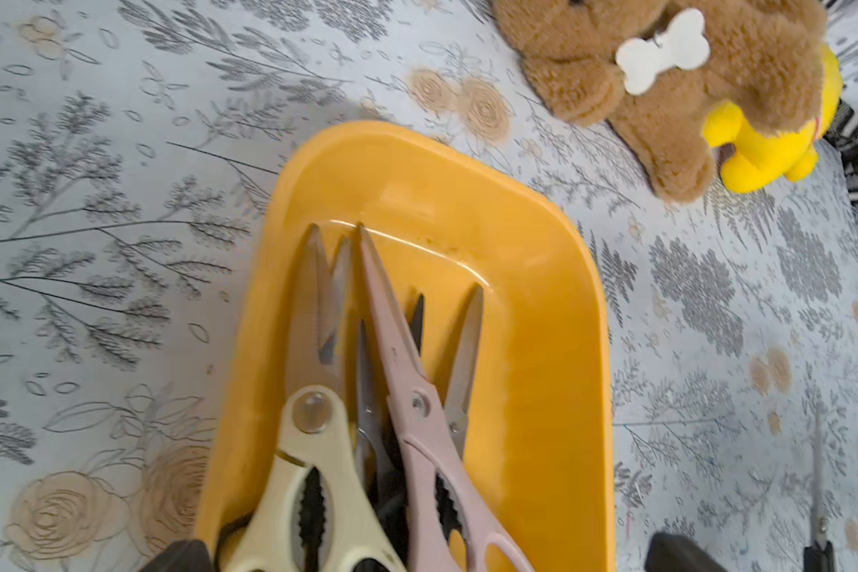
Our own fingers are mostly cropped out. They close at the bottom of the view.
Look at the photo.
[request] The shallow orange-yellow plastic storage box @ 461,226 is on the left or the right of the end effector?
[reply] right
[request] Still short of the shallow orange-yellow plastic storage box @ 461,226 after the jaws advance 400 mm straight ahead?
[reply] no
